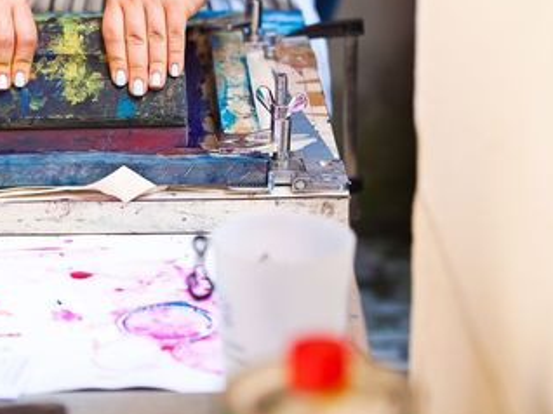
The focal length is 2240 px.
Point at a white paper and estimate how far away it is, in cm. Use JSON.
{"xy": [56, 317], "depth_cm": 164.0}
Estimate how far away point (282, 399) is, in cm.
122.4
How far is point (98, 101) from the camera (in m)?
1.83
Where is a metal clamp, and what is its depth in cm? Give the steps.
Position in the image: (291, 159)
Opposite edges: (273, 73), (315, 192)
Apparent size = √((315 − 273)² + (192 − 73)²) = 126 px
Physical size ≈ 10.0 cm
Distance = focal length × physical size / apparent size = 2240 × 10.0 / 126 = 177.8 cm
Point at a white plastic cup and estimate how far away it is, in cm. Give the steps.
Position in the image: (280, 282)
Opposite edges: (225, 364), (324, 218)
Apparent size = √((324 − 225)² + (364 − 218)²) = 176 px
Physical size ≈ 10.9 cm
Distance = focal length × physical size / apparent size = 2240 × 10.9 / 176 = 138.7 cm
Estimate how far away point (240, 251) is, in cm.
140.2
